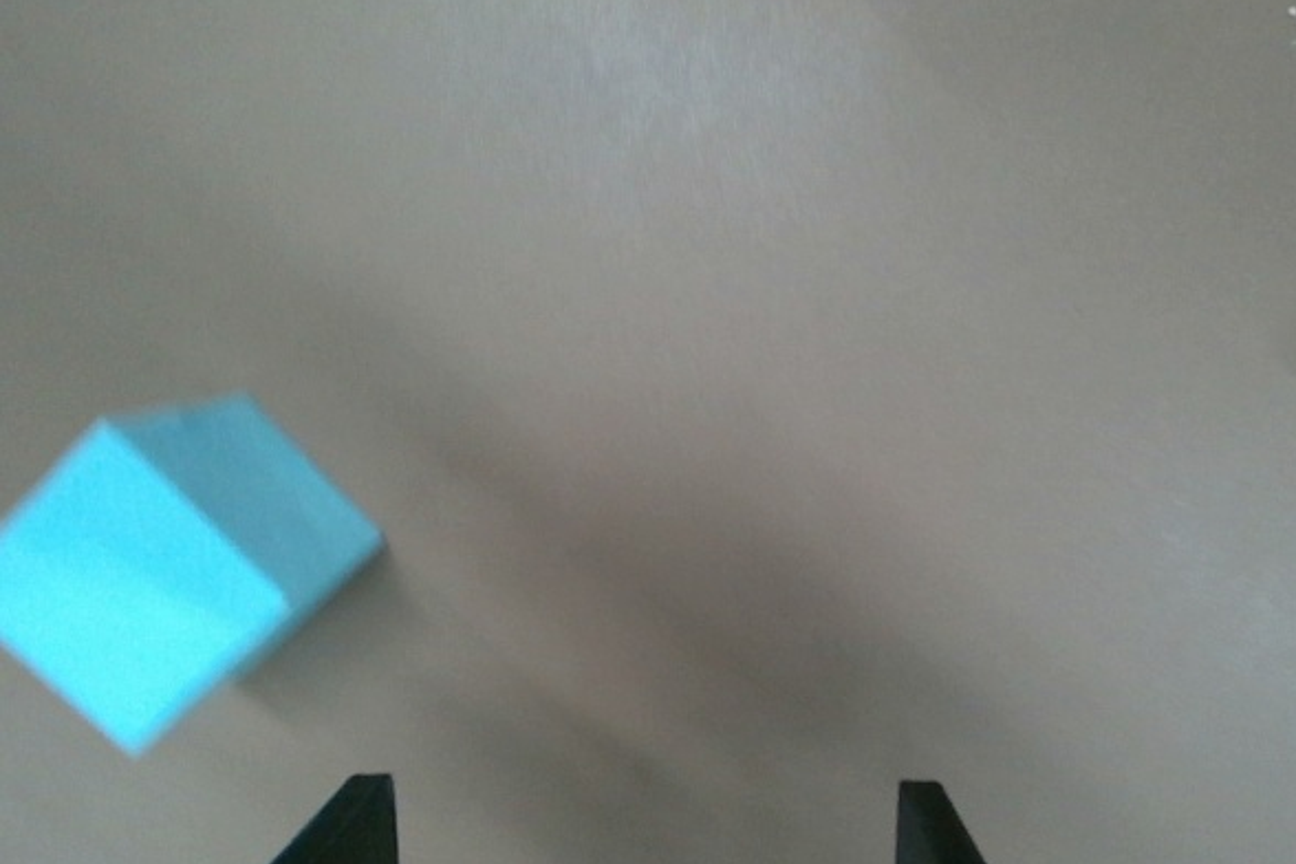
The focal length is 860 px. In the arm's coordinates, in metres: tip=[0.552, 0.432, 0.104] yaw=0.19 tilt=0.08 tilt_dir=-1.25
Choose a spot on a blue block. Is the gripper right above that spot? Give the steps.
Blue block: pixel (184, 538)
Where the gripper would land: (669, 610)
Error right in the image ≈ -0.111 m
Error up in the image ≈ 0.043 m
Image right, in the arm's axes = (cos(yaw), sin(yaw)) = (cos(0.19), sin(0.19)) = (0.982, 0.189)
Image up, in the arm's axes = (-sin(yaw), cos(yaw)) = (-0.189, 0.982)
Move = error right × image right + error up × image up = -0.111 × (0.982, 0.189) + 0.043 × (-0.189, 0.982) = (-0.117, 0.021) m
Target = tip + move = (0.552, 0.432) + (-0.117, 0.021) = (0.435, 0.453) m
Length of the move = √((-0.117)² + 0.021²) = 0.119 m
Lined up (within 0.02 m)? 0.119 ≥ 0.02, so no
